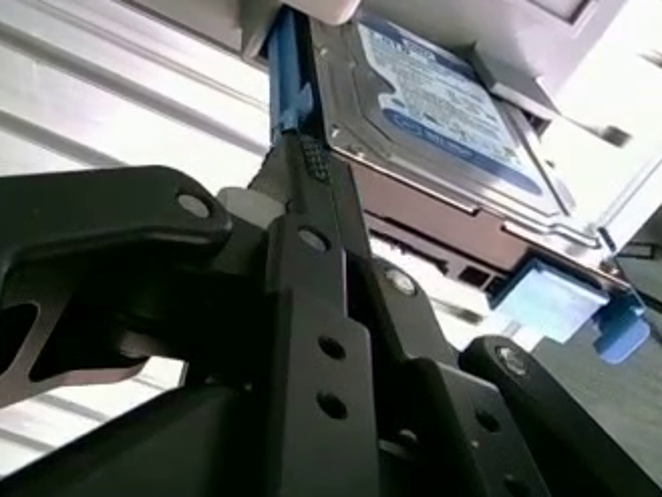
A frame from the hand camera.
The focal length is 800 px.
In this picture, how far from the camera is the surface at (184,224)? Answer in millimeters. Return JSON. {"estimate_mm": 107}
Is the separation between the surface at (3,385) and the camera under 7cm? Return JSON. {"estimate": false}
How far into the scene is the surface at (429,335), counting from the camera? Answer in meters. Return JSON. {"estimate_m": 0.117}
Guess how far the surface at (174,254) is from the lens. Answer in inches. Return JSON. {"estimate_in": 4.2}
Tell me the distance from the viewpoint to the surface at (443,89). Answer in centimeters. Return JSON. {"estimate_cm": 29.2}
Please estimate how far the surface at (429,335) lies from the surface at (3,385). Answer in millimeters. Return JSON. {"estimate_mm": 59}
